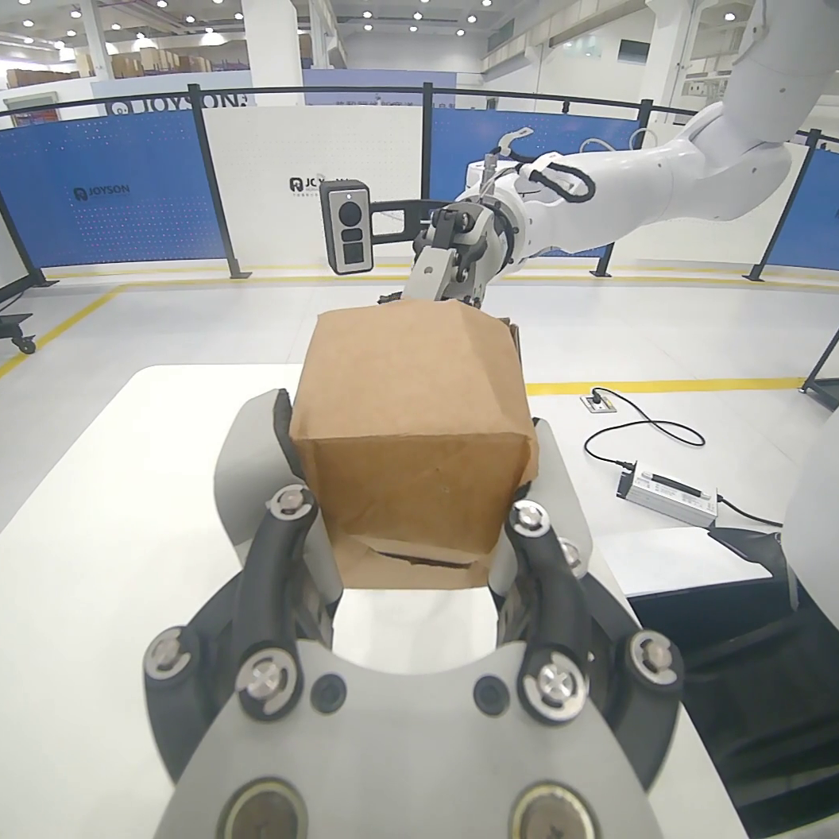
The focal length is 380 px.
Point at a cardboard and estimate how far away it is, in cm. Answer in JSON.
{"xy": [413, 432], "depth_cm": 9.7}
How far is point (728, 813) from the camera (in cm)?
21.3
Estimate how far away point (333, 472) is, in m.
0.10
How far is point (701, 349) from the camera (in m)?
2.05
